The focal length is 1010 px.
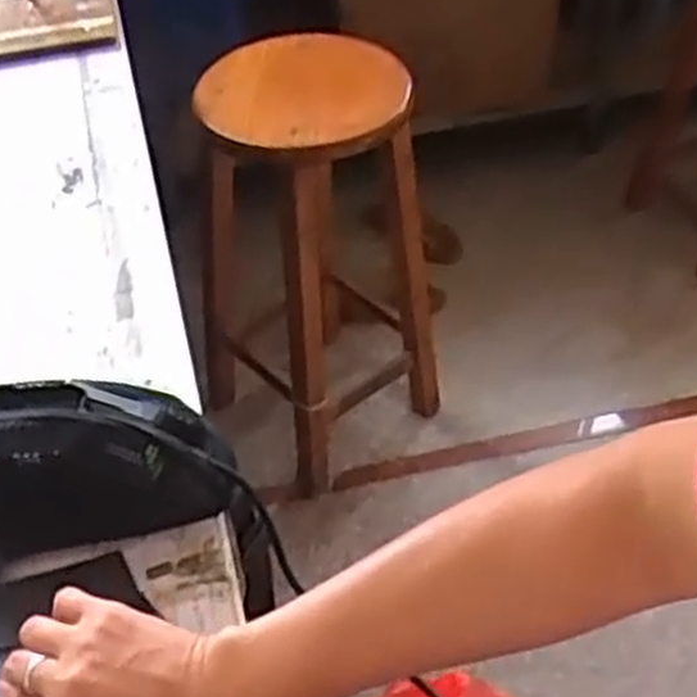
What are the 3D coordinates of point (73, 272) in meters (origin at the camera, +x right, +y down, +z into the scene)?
(-0.229, -0.063, 0.836)

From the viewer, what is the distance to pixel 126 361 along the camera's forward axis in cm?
77.9

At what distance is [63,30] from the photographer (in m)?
1.139

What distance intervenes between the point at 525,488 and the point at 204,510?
0.254m

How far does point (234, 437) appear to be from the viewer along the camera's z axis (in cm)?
175.5

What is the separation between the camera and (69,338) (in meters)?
0.788

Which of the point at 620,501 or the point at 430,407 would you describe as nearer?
the point at 620,501

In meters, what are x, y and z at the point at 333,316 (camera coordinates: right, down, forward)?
(-0.028, -0.057, 1.820)

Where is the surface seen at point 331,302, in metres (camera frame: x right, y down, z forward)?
(-0.030, -0.081, 1.795)

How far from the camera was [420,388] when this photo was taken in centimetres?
172.6

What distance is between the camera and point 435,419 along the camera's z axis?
1763 mm

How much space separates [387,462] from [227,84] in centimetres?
65.3

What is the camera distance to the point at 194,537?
648 mm

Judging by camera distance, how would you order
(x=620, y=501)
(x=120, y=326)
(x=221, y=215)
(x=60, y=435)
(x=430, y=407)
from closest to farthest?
(x=620, y=501), (x=60, y=435), (x=120, y=326), (x=221, y=215), (x=430, y=407)

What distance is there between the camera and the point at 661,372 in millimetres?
1858

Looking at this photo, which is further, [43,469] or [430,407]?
[430,407]

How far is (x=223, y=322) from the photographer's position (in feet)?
5.607

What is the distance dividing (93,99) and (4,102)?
0.365 ft

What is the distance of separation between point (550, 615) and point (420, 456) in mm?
1232

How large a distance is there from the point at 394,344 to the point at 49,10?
897 millimetres

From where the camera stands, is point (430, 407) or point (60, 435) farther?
point (430, 407)

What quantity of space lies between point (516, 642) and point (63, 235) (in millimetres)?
603

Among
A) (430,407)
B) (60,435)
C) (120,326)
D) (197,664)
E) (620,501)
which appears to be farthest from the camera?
(430,407)
